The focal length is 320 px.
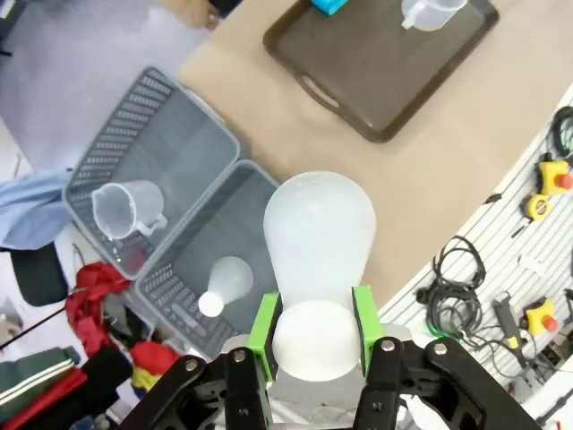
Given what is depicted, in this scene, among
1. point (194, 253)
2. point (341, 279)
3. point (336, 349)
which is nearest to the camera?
point (336, 349)

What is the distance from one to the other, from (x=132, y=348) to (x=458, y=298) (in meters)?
1.649

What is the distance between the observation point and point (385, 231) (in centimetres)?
57.7

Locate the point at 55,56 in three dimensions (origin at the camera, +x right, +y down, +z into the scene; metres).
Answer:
(-1.522, -1.067, 1.541)

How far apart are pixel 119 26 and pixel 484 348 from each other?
87.53 inches

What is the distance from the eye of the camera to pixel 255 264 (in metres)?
0.610

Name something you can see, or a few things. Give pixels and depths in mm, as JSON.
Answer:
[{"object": "white conical flask", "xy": [320, 235], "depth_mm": 182}]

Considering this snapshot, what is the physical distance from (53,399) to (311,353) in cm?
134.0

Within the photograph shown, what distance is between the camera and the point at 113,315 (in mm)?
1560

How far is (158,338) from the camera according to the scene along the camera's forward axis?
158.6 centimetres

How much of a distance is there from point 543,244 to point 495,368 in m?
0.375

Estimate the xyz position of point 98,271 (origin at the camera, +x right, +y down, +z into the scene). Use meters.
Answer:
(-1.027, 0.280, 1.534)

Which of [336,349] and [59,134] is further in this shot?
[59,134]

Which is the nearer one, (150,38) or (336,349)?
(336,349)

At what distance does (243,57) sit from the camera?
546 millimetres

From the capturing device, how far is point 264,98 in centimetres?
55.7

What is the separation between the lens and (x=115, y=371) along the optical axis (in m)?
1.344

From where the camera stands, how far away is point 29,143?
1673 millimetres
